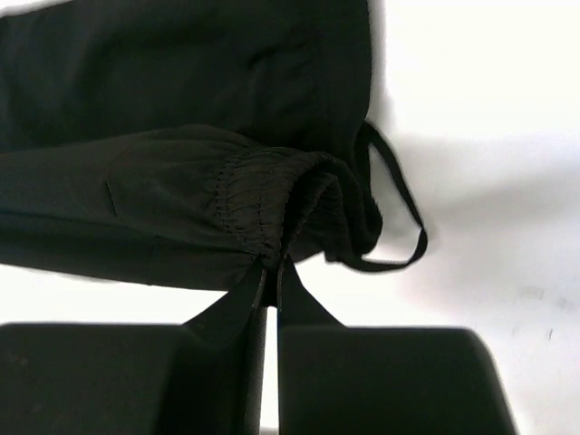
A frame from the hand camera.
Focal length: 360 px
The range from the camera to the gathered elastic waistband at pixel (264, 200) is 15.6 cm.
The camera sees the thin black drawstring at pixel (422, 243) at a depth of 25.2 cm.
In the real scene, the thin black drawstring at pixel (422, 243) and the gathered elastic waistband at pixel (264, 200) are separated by 14.5 cm, point to point.
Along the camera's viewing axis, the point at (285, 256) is 13.9 cm out.
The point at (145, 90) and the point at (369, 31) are 17.2 cm apart.
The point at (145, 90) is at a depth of 27.4 cm.
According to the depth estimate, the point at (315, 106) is 23.6 cm from the camera.
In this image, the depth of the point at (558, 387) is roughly 26.0 cm.
